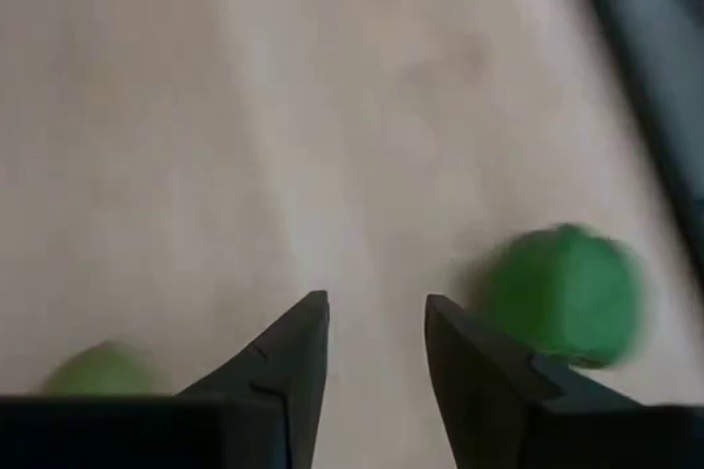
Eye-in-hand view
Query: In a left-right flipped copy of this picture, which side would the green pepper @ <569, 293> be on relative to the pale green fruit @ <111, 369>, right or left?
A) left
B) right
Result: A) left
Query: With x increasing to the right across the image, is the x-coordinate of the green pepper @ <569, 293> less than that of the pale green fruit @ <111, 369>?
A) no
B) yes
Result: A) no
